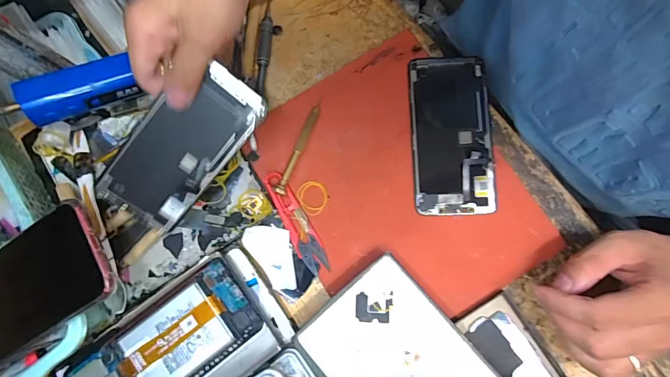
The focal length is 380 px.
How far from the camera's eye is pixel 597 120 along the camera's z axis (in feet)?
0.981

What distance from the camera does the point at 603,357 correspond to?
0.854 ft

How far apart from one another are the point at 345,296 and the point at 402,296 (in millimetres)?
49

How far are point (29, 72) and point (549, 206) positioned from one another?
46.6cm

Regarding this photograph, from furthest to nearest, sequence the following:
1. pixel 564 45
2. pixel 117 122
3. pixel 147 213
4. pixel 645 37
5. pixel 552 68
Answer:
pixel 117 122, pixel 147 213, pixel 552 68, pixel 564 45, pixel 645 37

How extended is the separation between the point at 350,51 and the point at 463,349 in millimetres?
296

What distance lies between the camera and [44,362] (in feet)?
0.924

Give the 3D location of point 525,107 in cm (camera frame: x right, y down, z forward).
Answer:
(18.4, -7.8, 36.1)

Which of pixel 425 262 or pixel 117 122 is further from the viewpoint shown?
pixel 117 122

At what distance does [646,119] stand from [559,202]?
9.6cm

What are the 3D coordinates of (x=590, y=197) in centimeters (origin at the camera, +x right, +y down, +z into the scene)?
(26.0, 0.9, 37.9)

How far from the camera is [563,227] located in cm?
33.7

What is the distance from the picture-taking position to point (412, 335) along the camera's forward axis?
31.8cm

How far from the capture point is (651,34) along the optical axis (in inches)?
8.61

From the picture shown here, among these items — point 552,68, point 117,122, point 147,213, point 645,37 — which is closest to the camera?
point 645,37

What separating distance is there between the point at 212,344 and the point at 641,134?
379 millimetres

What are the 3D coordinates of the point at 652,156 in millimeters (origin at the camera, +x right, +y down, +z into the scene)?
(246, -25, 286)

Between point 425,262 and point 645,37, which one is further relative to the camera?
point 425,262

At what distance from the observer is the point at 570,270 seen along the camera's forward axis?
0.287m

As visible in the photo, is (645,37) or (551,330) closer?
(645,37)

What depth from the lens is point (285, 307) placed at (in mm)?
347

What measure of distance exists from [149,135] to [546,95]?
1.133ft

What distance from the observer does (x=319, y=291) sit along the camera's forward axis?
34.8 centimetres
